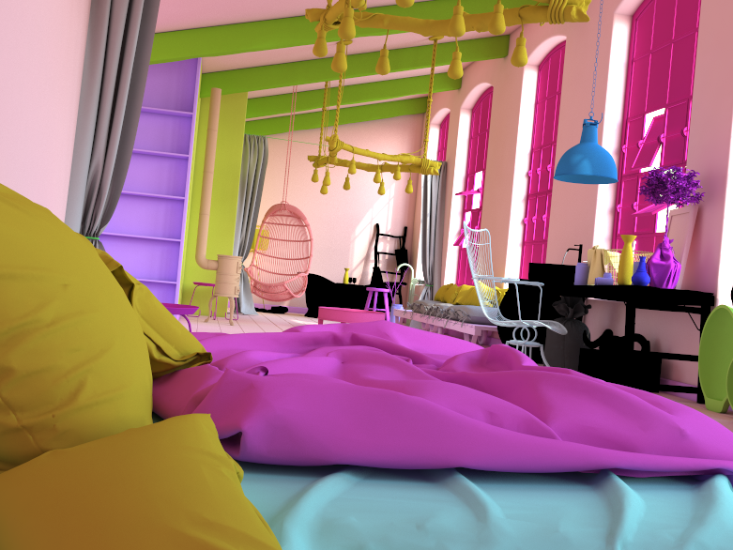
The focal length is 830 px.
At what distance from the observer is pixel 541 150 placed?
10.3 metres

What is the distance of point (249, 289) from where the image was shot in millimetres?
12730

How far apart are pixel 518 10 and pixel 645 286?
88.3 inches

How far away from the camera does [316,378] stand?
1.92 m

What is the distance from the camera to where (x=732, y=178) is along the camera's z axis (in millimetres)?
6235

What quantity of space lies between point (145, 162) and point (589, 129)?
4.90 meters

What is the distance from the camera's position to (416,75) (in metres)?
12.9

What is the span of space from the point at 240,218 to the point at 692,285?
7.67 m

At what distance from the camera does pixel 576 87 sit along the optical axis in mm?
8926

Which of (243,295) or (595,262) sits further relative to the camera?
(243,295)

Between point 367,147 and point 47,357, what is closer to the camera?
point 47,357

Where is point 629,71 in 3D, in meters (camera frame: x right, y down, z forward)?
(2.57, -1.99, 8.25)

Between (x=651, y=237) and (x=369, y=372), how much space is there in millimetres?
5849

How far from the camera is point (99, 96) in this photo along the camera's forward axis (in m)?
4.57

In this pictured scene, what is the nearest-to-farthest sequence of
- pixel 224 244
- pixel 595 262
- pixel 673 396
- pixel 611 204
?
pixel 673 396 < pixel 595 262 < pixel 611 204 < pixel 224 244

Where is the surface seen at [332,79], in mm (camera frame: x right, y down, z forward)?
(-438, -2529, 10745)

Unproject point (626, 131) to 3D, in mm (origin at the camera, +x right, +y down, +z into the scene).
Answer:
(2535, -1397, 8208)

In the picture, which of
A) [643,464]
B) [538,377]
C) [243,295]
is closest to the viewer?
[643,464]

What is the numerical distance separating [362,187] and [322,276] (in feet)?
5.82

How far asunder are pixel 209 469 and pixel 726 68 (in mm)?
6109

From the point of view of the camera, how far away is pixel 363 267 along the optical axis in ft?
49.5

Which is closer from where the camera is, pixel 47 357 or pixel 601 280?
pixel 47 357

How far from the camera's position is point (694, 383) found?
20.9ft
